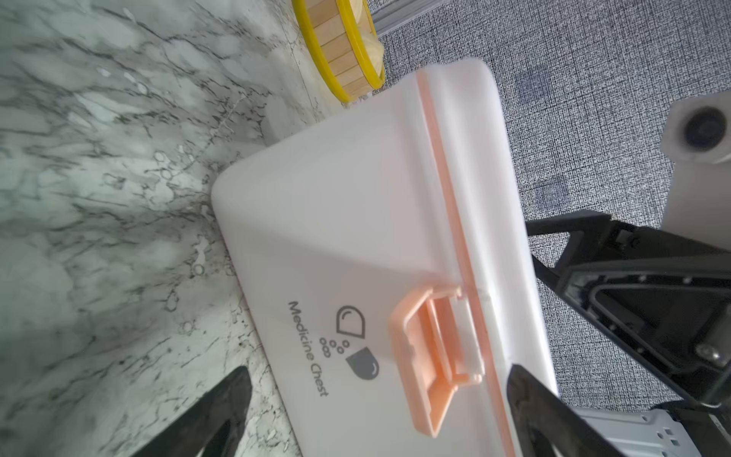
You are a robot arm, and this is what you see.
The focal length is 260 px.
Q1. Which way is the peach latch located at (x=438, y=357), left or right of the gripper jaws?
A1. right

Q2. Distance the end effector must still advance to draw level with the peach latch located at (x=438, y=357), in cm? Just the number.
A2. 1.3

